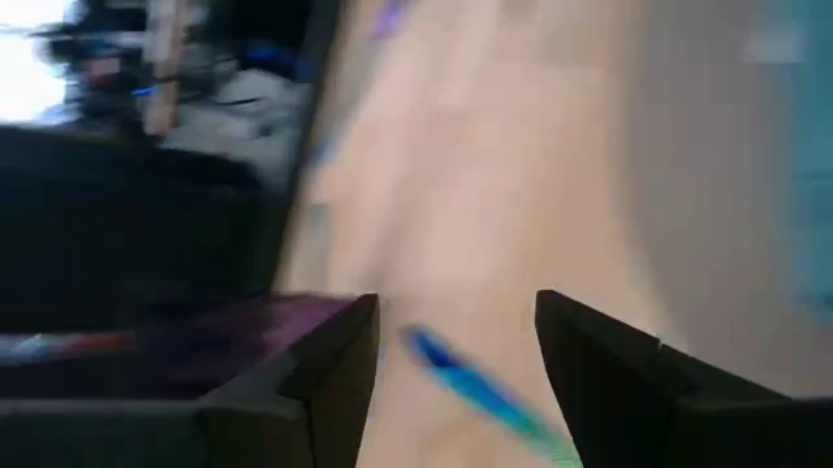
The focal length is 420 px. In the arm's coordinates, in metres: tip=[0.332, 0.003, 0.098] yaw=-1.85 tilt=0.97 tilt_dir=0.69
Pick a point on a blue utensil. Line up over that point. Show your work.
Blue utensil: at (475, 384)
Going straight down, the gripper lands at: (643, 303)
Gap right in the picture ≈ -0.103 m
Gap up in the picture ≈ -0.049 m
Picture right, in the arm's axes = (cos(yaw), sin(yaw)) = (cos(-1.85), sin(-1.85)) = (-0.276, -0.961)
Picture up, in the arm's axes = (-sin(yaw), cos(yaw)) = (0.961, -0.276)
Move = gap right * picture right + gap up * picture up = -0.103 * (-0.276, -0.961) + (-0.049) * (0.961, -0.276) = (-0.019, 0.113) m
Target = tip + move = (0.332, 0.003) + (-0.019, 0.113) = (0.313, 0.116) m
Distance to move = sqrt((-0.019)^2 + 0.113^2) = 0.115 m
Lined up before moving (within 0.02 m)? 0.115 >= 0.02, so no
